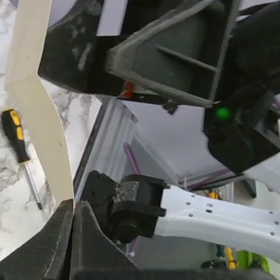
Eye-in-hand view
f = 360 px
Question: I need to know which is nearer the camera, point x=80, y=119 or point x=4, y=53.
Answer: Point x=4, y=53.

Question: the depth at point x=152, y=124? I need it in centimeters.
Answer: Around 84.2 cm.

Question: What is the depth value of point x=208, y=2? I need it in centimeters.
Answer: Estimated at 23.0 cm.

Question: Work out how far point x=81, y=153 is from the camera's viewpoint. I need it in centimeters.
Answer: Approximately 65.6 cm.

